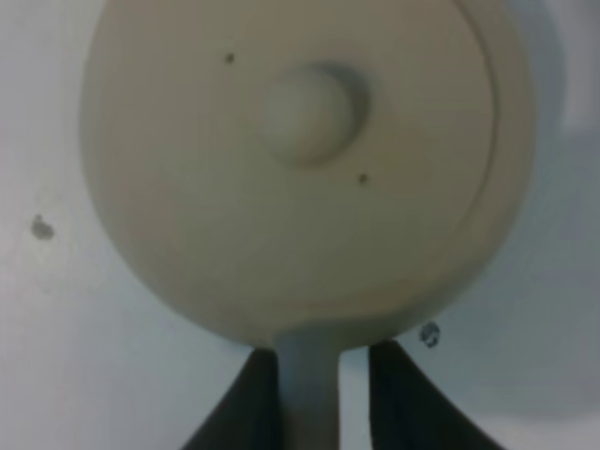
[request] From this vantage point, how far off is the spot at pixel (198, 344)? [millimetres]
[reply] 166mm
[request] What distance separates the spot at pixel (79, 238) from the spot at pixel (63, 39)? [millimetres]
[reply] 53mm
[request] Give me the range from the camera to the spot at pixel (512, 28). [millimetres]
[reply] 151mm
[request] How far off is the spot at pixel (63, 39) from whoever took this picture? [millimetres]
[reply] 153mm
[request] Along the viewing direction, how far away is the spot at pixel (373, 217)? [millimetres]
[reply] 138mm
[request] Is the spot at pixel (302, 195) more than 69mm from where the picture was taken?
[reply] Yes
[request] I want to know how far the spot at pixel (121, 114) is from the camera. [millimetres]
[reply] 140mm
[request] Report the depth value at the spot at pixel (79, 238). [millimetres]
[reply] 161mm
